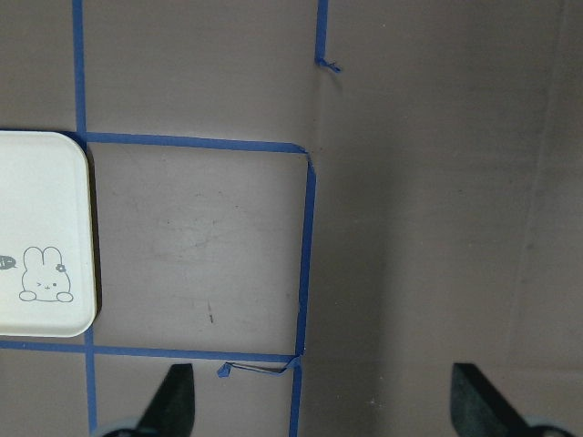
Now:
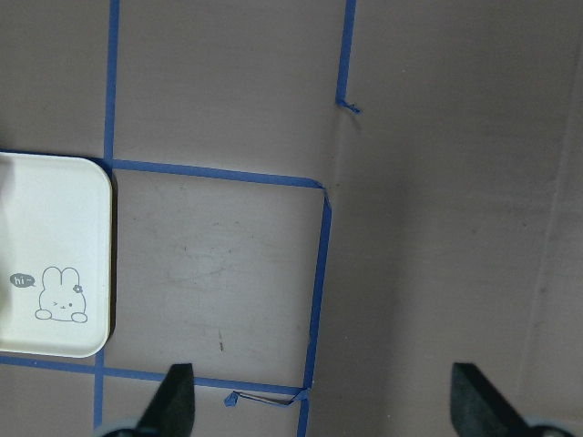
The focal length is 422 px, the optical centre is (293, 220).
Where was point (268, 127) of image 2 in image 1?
[246, 91]
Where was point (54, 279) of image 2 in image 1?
[35, 260]
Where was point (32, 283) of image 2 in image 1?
[13, 265]
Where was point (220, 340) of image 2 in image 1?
[210, 313]
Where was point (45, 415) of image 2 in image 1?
[37, 396]
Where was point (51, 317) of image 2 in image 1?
[36, 298]
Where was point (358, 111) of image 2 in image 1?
[338, 70]
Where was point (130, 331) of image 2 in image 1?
[118, 308]
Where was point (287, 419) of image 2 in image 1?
[281, 386]
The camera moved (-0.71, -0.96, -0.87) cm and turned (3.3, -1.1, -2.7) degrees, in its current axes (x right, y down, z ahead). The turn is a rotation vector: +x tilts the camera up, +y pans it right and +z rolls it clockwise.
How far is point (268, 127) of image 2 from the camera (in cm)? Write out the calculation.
Match in image 1: (246, 91)
Lens distortion: small
With the camera's turn undone = (246, 91) rotated by (-3.3, 1.1, 2.7) degrees = (260, 116)
Disparity in y = 116 − 127 = -11 px
Pixels from centre = 116 − 220 = -104 px
Depth = (focal length × move down − pixels from centre × move ahead) ÷ disparity = (422 × (-0.96) − (-104) × (-0.87)) ÷ (-11) = (-405.12 − 90.48) ÷ (-11) = -495.6 ÷ (-11) = 45.1 cm
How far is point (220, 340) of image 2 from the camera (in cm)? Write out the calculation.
Match in image 1: (210, 313)
Lens distortion: small
With the camera's turn undone = (210, 313) rotated by (-3.3, 1.1, 2.7) degrees = (212, 335)
Disparity in x = 212 − 220 = -8 px, too small to triangulate
Depth ≈ 47.9 cm
